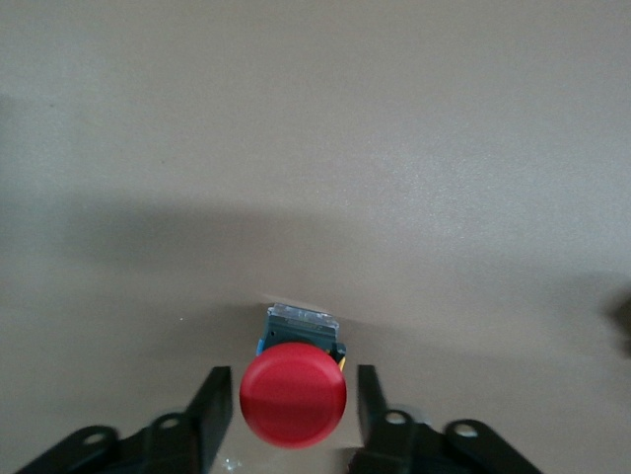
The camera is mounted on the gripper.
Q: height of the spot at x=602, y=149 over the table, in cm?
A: 0.0
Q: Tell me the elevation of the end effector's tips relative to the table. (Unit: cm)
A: 4.7
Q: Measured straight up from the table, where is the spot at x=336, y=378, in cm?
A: 7.4
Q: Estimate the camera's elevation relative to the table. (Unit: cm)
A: 20.5
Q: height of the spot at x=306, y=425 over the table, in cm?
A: 7.6
